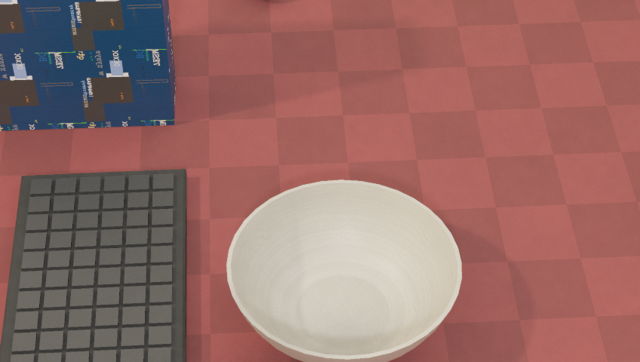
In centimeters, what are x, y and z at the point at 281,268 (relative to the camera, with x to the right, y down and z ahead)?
(-2.8, 6.5, 98.8)

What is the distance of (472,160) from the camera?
1090mm

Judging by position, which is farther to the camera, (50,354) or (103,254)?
(103,254)

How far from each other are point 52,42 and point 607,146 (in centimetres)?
45.8

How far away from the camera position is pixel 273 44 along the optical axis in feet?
3.90

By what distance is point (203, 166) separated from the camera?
1.08 meters

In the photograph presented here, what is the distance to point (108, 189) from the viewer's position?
1040mm

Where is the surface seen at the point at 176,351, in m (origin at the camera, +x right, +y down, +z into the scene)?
(-0.101, 0.120, 0.935)

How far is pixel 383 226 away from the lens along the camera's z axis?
99.8 centimetres

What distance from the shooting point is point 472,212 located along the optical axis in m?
1.05

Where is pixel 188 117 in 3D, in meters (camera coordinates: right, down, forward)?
(-0.111, -0.054, 1.123)

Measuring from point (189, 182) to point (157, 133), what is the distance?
6.3cm

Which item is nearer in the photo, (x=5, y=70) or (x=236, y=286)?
(x=236, y=286)

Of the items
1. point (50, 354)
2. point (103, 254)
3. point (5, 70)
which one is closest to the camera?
point (50, 354)

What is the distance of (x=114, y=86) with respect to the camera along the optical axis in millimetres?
1080

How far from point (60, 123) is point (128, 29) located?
0.384 feet

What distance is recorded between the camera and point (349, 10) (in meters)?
1.22

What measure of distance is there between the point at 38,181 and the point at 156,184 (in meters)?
0.09

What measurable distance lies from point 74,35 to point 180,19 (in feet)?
0.62

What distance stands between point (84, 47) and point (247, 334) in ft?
0.88

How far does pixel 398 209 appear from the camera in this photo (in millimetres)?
989

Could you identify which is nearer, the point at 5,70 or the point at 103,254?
the point at 103,254

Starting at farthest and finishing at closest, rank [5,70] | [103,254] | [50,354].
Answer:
1. [5,70]
2. [103,254]
3. [50,354]
